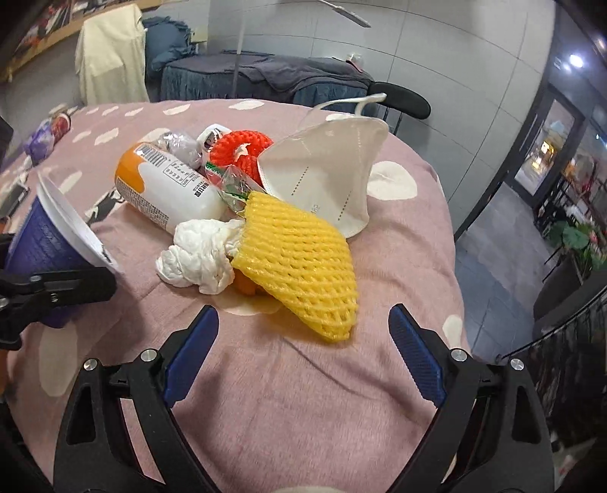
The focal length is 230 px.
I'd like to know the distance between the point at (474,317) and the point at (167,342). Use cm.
134.0
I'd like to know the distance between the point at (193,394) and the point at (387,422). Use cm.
11.0
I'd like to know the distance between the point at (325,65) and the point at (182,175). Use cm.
94.1
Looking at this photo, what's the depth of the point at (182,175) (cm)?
17.4
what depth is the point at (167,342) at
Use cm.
7.6
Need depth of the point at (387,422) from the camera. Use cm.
9.9
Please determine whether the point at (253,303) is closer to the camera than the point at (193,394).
No.
